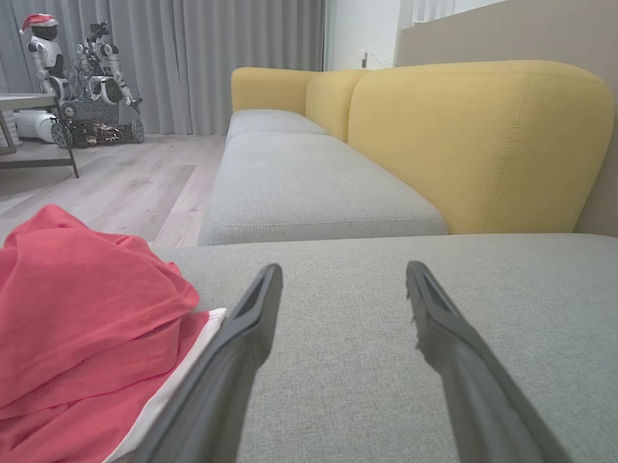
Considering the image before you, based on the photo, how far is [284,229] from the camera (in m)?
0.641

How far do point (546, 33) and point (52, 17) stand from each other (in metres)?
3.703

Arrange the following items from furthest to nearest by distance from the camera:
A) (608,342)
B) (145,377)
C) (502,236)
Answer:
(502,236), (608,342), (145,377)

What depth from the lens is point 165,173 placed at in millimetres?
2130

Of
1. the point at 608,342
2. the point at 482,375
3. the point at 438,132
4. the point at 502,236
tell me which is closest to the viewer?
the point at 482,375

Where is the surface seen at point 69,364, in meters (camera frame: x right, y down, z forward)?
(-0.156, 0.087, 0.212)

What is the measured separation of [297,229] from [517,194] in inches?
18.98

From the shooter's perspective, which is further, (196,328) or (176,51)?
(176,51)

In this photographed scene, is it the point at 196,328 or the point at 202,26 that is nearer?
the point at 196,328

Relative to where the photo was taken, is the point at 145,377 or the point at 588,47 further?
the point at 588,47

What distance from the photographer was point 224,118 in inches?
139.44

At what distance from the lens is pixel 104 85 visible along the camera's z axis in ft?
9.340

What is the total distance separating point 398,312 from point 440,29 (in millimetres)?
1472

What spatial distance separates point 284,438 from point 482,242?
43.1 centimetres

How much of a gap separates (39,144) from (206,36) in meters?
1.779

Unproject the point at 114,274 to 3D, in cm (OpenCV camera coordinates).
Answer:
(-13.7, 3.1, 23.4)

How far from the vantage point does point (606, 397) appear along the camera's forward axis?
0.223 m

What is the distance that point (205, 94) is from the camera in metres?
3.426

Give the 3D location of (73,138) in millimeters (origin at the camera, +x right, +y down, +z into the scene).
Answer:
(-1894, -748, 2707)

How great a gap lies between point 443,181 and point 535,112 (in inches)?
10.25

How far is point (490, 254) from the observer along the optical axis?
44.1 cm

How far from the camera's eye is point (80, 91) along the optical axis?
2939 millimetres

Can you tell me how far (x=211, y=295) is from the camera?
34.8cm
